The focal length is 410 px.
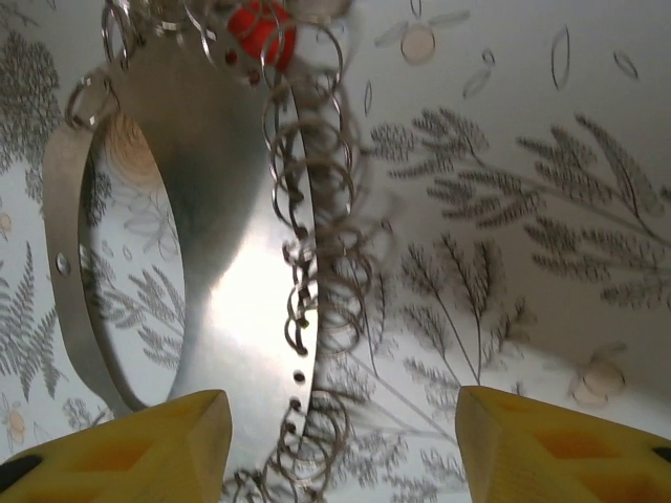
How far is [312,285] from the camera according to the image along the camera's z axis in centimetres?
12.9

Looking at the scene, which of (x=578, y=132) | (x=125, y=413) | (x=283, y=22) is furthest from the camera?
(x=125, y=413)

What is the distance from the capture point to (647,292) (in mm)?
98

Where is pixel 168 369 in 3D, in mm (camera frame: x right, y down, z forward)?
(-66, 46, 158)

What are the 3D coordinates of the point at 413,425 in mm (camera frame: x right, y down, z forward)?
(23, 54, 125)

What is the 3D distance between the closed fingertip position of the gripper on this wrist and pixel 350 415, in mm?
43

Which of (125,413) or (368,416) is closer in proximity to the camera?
(368,416)

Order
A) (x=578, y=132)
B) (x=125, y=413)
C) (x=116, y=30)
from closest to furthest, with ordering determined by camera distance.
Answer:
(x=578, y=132)
(x=116, y=30)
(x=125, y=413)

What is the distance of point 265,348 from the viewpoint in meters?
0.14

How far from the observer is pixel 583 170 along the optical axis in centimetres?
9.9

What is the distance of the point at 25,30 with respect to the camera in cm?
15.8

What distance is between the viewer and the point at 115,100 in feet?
0.48

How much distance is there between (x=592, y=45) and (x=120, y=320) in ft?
0.59

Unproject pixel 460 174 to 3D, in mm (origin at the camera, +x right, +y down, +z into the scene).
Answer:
(33, -20, 109)

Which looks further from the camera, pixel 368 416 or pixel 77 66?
pixel 77 66

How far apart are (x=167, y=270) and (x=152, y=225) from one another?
17 mm

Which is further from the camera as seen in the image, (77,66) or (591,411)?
(77,66)

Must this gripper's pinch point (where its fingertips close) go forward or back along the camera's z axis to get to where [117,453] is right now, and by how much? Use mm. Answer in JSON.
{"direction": "back", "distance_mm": 23}

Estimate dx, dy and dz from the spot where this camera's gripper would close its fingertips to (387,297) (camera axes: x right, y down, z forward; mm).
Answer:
(13, -22, 29)

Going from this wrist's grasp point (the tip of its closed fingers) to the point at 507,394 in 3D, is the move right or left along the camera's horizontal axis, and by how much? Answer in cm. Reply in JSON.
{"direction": "right", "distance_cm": 3.4}

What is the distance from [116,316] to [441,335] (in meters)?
0.13

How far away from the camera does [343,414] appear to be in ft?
0.44

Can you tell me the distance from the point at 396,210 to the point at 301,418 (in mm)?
78

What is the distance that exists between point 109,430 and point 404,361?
0.08 meters

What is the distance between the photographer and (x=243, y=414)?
148 millimetres

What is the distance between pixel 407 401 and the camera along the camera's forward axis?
12.5cm

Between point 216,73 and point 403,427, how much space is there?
125 mm
